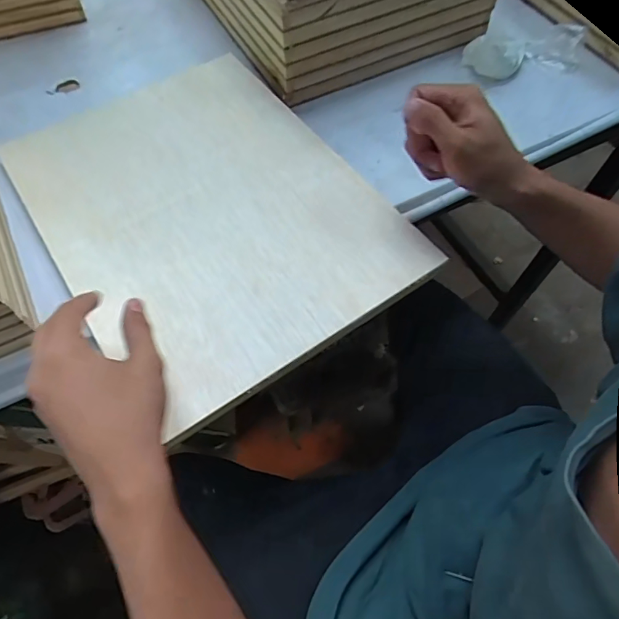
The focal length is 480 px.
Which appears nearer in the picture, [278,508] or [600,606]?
[600,606]

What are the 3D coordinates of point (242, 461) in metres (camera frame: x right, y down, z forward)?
(-0.150, 0.342, 1.069)

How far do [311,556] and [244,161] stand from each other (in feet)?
1.356

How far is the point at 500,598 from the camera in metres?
0.301

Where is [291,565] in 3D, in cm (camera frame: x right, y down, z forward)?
(-1.9, 26.1, 48.5)

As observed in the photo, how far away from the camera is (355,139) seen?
1.815ft

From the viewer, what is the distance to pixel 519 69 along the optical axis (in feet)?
1.973

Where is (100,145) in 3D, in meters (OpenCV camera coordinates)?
(-0.220, -0.172, 0.499)

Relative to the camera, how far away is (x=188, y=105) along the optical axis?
1.792ft

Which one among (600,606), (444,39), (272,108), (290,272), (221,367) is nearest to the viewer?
(600,606)

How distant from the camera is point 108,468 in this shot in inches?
10.33

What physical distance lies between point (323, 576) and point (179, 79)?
22.97 inches

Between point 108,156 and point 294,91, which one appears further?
point 294,91

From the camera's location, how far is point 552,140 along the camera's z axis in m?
0.549

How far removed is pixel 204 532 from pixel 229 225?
334 millimetres

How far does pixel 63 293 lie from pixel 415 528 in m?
0.395

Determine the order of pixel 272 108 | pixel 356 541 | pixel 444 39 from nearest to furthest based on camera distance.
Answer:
pixel 356 541 < pixel 272 108 < pixel 444 39

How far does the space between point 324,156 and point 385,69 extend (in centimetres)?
19.7

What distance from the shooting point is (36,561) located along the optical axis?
90.2cm

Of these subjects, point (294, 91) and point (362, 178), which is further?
point (294, 91)

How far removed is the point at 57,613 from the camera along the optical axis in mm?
909

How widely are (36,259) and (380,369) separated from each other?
79.2 cm

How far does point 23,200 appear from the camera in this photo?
1.583 feet
